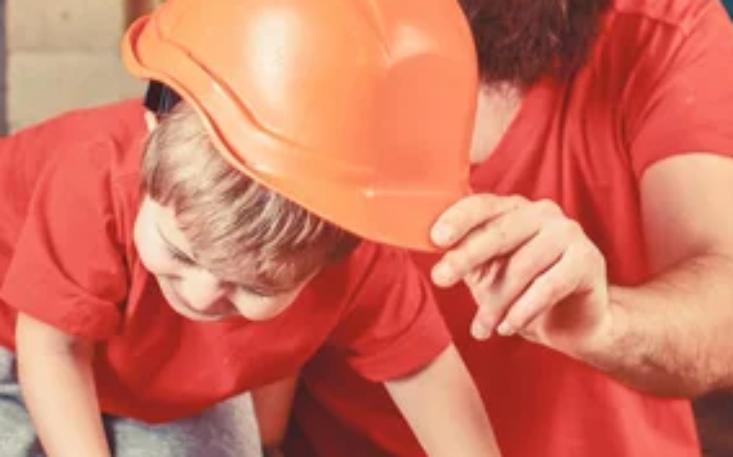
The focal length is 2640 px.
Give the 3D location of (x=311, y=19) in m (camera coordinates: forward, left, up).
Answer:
(2.15, 0.05, 0.17)

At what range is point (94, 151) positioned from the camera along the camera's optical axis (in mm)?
2641

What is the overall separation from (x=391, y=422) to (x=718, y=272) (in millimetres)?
527

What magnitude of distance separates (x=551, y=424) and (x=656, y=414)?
143 mm

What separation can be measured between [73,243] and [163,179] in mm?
352

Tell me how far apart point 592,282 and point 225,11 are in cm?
42

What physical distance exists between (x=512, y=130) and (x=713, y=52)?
0.82 ft

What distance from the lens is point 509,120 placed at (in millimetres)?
3144

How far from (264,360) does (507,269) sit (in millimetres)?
559

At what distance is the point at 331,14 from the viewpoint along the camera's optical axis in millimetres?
2149

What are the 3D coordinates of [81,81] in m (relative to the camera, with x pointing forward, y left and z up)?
(4.03, 0.44, 0.23)

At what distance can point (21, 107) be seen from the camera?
13.2 ft

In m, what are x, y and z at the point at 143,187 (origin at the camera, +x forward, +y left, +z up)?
(2.38, 0.20, 0.04)

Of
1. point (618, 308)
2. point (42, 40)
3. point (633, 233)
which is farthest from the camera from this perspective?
point (42, 40)

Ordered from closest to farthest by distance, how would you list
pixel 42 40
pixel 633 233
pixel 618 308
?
1. pixel 618 308
2. pixel 633 233
3. pixel 42 40

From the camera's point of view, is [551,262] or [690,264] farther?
[690,264]

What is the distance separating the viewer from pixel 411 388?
2727 mm

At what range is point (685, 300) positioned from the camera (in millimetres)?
2819

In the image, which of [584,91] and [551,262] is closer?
[551,262]

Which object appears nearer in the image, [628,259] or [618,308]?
[618,308]

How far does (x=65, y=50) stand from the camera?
4.05 m

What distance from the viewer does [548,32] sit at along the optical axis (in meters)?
3.07

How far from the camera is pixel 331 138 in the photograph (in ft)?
7.09
